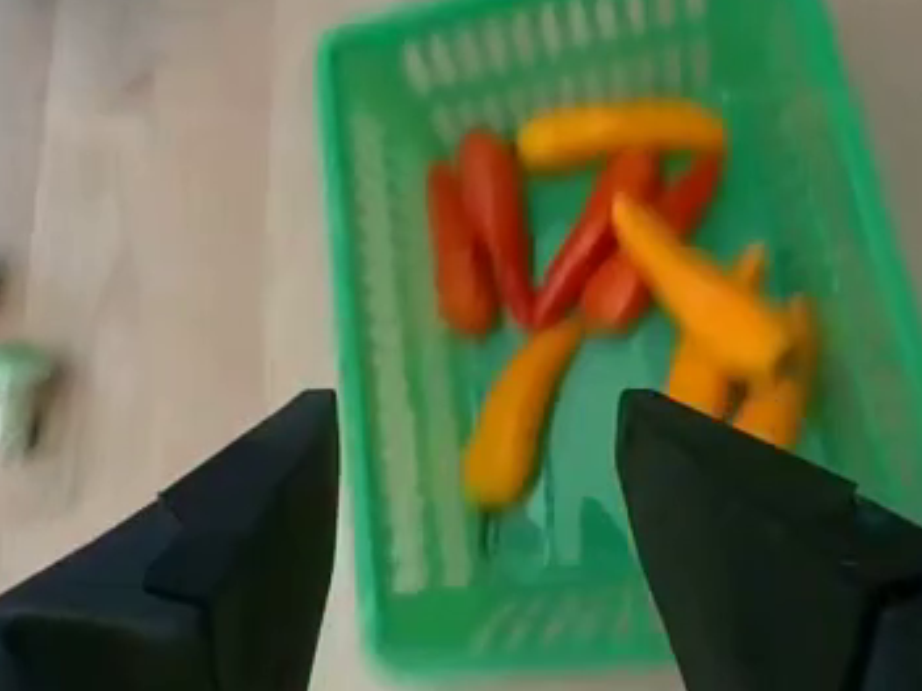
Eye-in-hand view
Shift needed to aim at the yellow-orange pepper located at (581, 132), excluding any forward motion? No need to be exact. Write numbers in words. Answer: Right: four centimetres; up: two centimetres.
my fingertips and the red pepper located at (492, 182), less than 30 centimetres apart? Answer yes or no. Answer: Yes.
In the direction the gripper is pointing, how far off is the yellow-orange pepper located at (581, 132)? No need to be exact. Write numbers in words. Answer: Thirteen centimetres.
